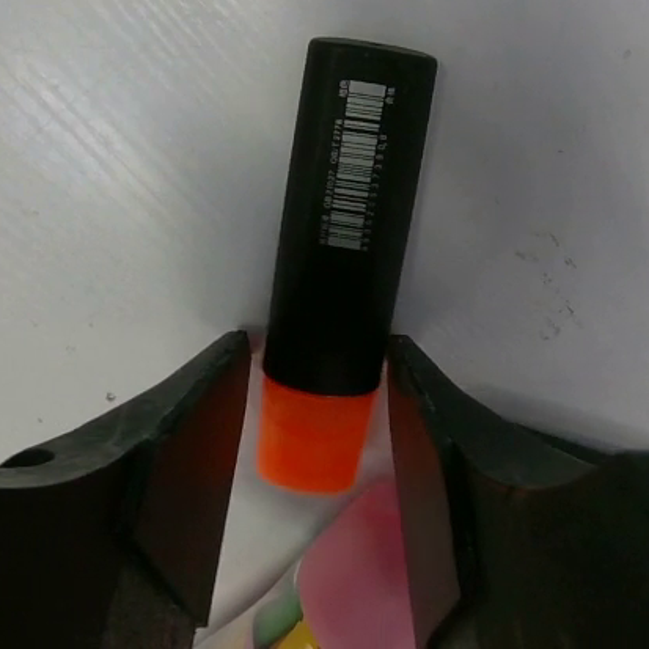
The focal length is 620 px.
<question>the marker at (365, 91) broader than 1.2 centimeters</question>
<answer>yep</answer>
